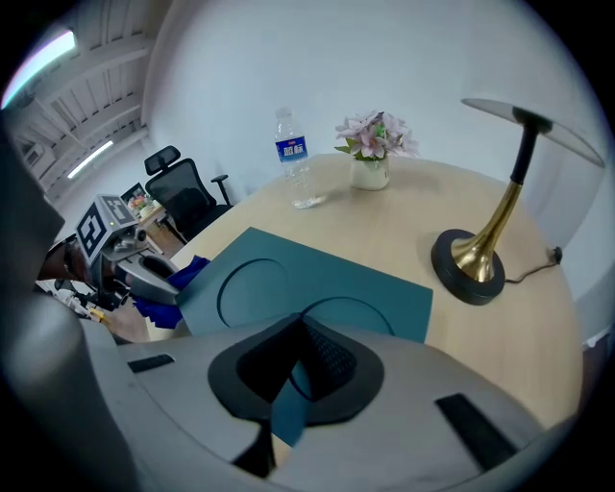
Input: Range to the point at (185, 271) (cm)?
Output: about 17.0 cm
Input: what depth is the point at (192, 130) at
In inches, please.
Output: about 44.0 in
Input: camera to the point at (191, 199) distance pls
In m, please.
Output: about 1.118 m
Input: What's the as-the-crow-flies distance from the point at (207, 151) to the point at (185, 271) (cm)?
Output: about 175.7 cm
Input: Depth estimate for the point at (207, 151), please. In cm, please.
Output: about 125.4 cm
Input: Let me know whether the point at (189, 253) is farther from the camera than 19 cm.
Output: yes
